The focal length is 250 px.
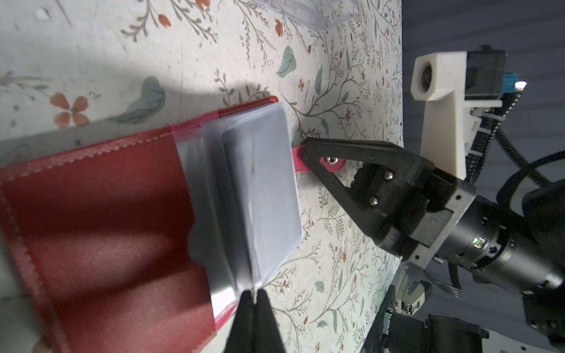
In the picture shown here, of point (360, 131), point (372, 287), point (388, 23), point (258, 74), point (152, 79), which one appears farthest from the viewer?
point (388, 23)

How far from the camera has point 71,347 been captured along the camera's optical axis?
8.0 cm

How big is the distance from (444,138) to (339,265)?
0.588 feet

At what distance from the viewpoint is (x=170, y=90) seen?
11.4cm

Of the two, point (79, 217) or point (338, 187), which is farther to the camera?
point (338, 187)

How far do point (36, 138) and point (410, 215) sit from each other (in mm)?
209

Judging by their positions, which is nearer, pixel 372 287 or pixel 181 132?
pixel 181 132

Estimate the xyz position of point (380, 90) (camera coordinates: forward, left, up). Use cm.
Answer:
(47.3, -17.1, 14.6)

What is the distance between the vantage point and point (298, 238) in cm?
17.0

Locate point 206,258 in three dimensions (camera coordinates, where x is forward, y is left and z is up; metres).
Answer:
(0.123, 0.037, -0.037)

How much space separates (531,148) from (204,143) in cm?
75.1

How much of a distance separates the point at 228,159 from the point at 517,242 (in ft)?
0.708

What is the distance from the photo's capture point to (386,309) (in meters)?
0.515

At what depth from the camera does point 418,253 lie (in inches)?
7.28

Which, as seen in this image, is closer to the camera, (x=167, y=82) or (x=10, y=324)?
(x=10, y=324)

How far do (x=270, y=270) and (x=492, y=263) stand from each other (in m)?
0.168

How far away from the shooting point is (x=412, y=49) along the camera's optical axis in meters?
0.691

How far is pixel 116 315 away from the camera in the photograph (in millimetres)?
90

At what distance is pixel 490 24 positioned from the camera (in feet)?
1.999

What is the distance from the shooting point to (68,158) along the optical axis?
7.6 centimetres

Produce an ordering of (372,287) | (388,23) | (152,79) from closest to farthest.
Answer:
(152,79) < (372,287) < (388,23)

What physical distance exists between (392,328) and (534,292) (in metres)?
0.306

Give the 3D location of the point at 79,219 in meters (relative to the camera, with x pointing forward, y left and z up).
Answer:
(0.078, 0.068, -0.013)
